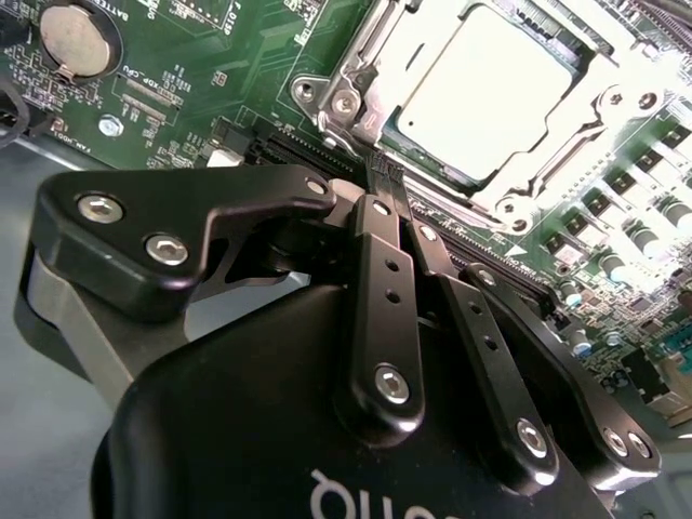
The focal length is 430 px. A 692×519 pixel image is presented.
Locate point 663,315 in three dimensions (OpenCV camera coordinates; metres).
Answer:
(0.147, 0.026, 0.194)

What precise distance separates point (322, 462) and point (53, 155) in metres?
0.150

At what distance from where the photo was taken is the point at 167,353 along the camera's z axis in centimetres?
7.2

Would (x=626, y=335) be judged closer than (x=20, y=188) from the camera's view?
No

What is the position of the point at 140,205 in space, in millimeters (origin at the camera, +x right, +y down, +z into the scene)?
(-38, -10, 81)

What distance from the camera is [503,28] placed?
0.121 meters

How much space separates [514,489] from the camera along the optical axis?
2.81 inches

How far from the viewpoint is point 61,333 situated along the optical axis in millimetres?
80

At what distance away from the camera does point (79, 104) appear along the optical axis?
0.480 ft

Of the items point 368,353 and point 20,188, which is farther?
point 20,188

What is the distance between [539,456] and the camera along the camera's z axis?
0.236 ft

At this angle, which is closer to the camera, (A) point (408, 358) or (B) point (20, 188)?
(A) point (408, 358)

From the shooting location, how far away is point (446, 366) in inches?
3.61

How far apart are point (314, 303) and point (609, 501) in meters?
0.073

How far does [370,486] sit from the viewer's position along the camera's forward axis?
6.2 centimetres

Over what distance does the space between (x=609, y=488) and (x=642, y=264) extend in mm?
123

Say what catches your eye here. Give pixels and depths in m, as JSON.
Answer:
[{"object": "cpu", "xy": [500, 90], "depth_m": 0.131}]

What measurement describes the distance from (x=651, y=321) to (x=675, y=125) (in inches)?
3.79
